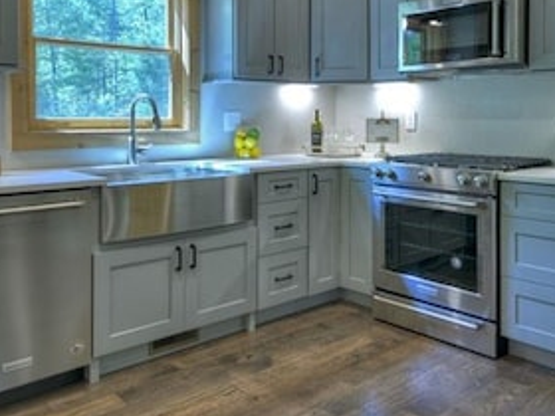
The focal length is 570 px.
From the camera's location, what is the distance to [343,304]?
146 inches

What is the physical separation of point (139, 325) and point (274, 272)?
842 mm

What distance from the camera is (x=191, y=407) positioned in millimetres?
2454

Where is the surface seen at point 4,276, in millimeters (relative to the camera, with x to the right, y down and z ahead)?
(-1076, 256, 2325)

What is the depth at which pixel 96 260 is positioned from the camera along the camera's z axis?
257 cm

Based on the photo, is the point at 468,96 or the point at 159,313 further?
the point at 468,96

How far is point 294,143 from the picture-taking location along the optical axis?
4075mm

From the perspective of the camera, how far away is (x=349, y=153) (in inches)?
154

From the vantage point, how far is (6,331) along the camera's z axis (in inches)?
93.2

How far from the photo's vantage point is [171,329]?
2875mm

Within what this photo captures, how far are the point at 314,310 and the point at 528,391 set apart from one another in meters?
1.34

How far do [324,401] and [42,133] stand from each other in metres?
1.86

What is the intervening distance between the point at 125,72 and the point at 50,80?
0.45m

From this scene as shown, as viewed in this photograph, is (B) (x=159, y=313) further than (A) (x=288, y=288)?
No

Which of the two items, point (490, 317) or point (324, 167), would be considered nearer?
point (490, 317)

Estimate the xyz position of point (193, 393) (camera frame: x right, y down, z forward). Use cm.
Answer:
(-36, 77, 257)

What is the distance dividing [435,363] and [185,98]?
203 centimetres

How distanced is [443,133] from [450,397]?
169 centimetres

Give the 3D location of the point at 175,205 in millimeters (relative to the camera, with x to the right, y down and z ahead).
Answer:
(-485, -27, 2744)

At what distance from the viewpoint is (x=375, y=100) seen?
3936mm

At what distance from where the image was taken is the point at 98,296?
8.52ft
